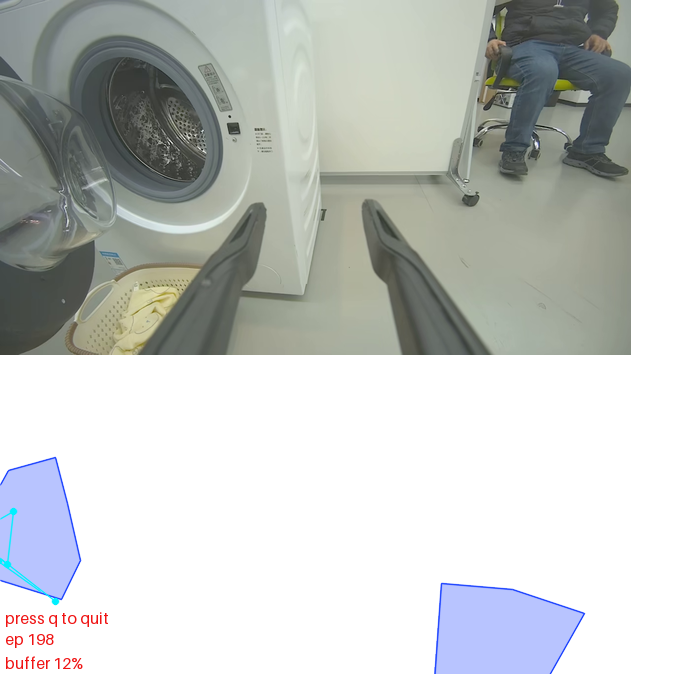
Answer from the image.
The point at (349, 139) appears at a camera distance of 106 centimetres.
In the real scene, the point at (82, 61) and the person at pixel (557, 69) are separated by 171 centimetres, point to point.
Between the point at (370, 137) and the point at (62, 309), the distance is 100 centimetres.
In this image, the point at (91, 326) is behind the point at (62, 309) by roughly 15 centimetres.
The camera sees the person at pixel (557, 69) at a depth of 109 centimetres.
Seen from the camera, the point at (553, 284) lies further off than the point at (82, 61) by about 20 centimetres.
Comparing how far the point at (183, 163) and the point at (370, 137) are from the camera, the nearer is the point at (183, 163).
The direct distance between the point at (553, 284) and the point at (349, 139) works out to 79 centimetres.
